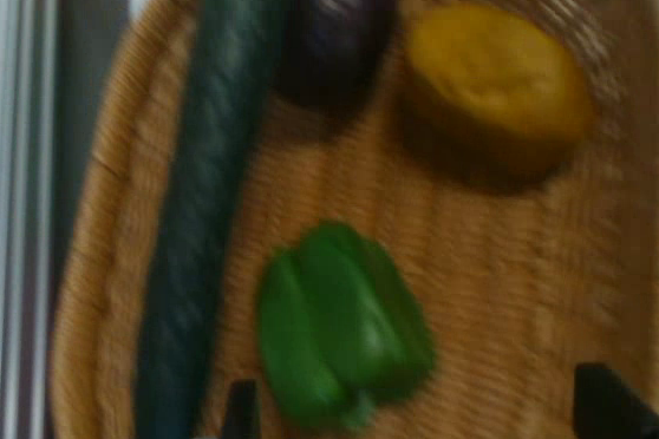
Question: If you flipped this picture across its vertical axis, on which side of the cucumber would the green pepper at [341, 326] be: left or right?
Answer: left

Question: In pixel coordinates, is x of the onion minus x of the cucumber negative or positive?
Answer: positive

